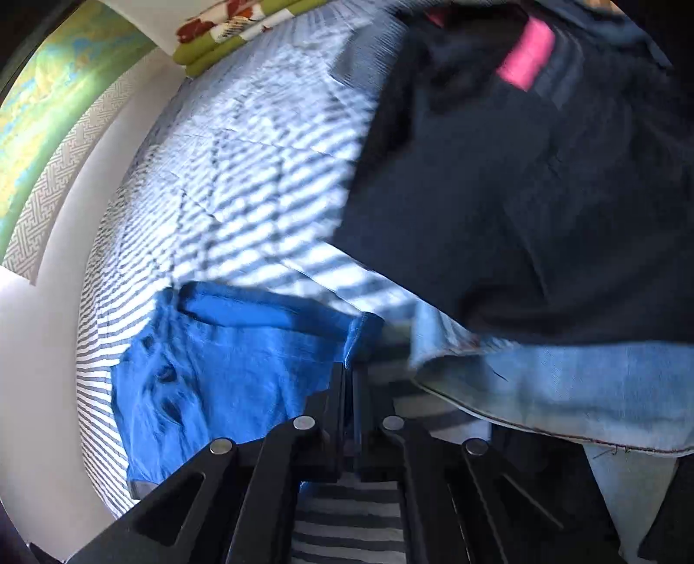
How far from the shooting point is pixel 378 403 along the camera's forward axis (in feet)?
0.288

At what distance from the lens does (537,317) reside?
70mm

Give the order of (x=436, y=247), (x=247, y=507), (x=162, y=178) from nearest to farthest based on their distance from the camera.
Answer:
(x=247, y=507) < (x=436, y=247) < (x=162, y=178)

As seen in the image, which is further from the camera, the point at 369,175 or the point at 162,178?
the point at 162,178

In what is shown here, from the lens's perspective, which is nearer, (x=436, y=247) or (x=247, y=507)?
(x=247, y=507)

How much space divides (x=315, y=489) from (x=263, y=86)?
0.519 metres

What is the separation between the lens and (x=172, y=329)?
0.719ft

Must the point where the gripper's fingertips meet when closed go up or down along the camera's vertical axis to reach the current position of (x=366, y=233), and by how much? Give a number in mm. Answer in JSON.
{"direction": "up", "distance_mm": 64}

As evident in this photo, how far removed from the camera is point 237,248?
0.220 metres

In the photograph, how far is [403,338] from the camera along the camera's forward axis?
146 mm

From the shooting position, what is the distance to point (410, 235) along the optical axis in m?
0.095

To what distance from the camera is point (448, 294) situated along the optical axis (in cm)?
9.2

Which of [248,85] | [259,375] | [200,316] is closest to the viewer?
[259,375]

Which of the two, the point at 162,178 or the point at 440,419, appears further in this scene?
the point at 162,178

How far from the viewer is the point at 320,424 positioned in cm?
7.8

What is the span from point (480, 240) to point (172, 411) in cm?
26.5

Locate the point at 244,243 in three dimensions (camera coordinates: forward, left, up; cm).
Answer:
(21.8, 9.0, 5.0)

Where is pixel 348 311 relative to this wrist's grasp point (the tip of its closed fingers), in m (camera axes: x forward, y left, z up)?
(0.034, 0.001, 0.030)

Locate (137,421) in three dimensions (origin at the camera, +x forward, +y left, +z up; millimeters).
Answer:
(227, 258, -148)

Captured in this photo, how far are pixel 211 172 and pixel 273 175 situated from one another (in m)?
0.134

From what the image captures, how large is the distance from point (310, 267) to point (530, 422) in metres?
0.160

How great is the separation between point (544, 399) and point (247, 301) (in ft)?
0.638

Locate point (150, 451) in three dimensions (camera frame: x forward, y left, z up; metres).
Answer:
(0.205, 0.223, -0.170)

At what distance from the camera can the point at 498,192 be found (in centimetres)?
7.4

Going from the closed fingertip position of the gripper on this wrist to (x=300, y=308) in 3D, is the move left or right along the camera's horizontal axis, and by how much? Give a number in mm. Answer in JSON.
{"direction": "left", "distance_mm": 32}

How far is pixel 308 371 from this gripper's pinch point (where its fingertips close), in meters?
0.026
